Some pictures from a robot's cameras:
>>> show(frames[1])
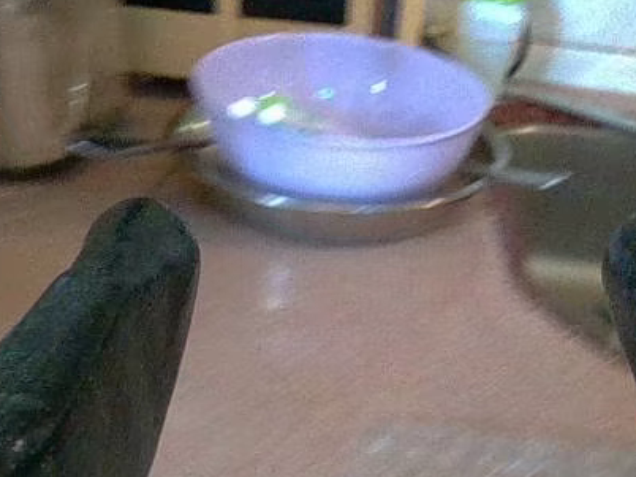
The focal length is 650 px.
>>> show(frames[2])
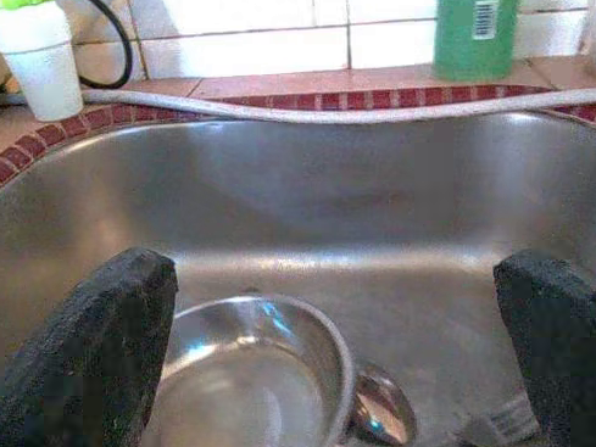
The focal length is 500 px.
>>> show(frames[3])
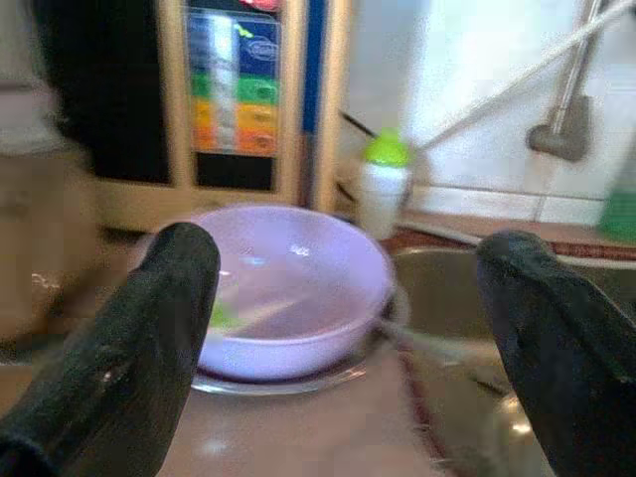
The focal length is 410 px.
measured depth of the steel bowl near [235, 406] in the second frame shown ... 264 mm
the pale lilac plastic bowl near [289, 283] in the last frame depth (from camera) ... 269 mm
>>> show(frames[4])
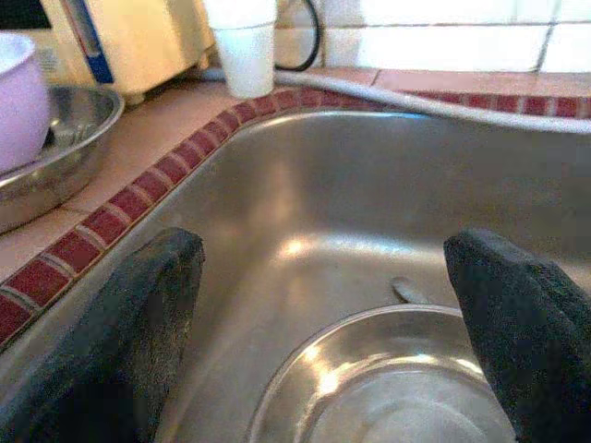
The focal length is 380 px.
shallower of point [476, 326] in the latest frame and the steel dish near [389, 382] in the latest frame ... point [476, 326] in the latest frame
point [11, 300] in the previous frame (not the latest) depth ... 224 mm
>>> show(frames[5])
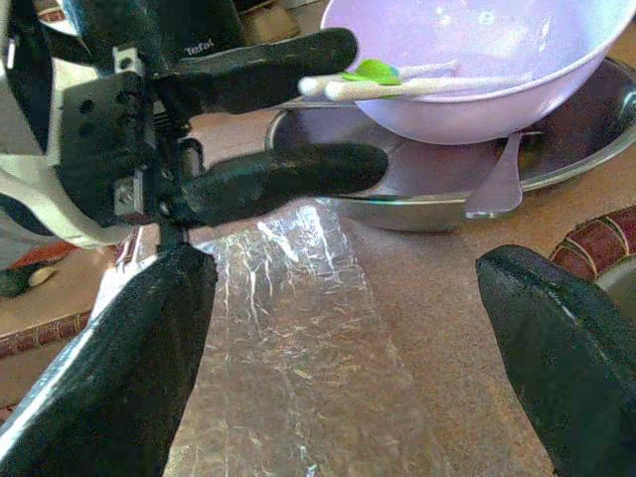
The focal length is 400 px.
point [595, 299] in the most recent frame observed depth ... 67 mm
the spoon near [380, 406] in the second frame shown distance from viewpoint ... 317 mm
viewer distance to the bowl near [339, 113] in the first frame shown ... 346 mm
